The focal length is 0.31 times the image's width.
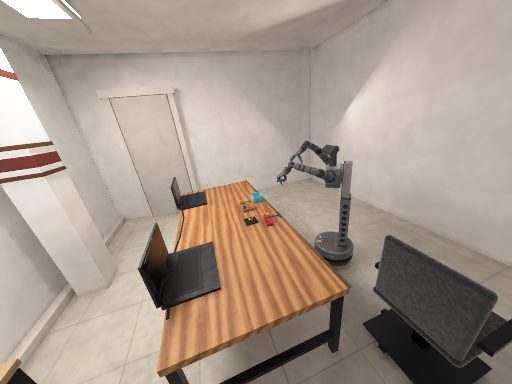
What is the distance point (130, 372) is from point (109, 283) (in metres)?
1.221

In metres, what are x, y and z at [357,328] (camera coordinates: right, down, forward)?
(0.865, 1.163, 1.529)

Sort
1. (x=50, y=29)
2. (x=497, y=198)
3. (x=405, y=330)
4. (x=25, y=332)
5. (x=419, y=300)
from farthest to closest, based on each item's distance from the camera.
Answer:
1. (x=50, y=29)
2. (x=497, y=198)
3. (x=25, y=332)
4. (x=405, y=330)
5. (x=419, y=300)

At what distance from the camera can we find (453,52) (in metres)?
1.947

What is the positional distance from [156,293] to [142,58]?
12.622 feet

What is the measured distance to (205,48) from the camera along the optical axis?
3247 mm

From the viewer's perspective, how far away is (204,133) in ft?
12.621

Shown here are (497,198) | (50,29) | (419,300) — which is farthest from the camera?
(50,29)

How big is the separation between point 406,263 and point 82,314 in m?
3.035

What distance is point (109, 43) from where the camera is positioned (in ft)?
8.730

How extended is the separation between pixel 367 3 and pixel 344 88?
112.8 centimetres

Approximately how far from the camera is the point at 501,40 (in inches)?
64.82

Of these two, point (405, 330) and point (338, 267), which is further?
point (338, 267)

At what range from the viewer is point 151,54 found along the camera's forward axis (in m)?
3.156

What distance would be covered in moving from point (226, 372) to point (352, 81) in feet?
13.949

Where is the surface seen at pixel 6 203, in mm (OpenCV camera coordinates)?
(-2476, 114, 1781)

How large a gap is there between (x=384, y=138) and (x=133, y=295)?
411.7cm

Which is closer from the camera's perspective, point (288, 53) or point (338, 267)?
point (338, 267)

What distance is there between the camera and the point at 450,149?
2.144 metres

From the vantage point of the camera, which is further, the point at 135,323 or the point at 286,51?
the point at 286,51

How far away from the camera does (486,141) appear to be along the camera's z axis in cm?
186.5

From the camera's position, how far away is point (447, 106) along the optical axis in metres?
2.086

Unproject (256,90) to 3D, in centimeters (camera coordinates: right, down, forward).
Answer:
(1.1, -220.2, 389.3)
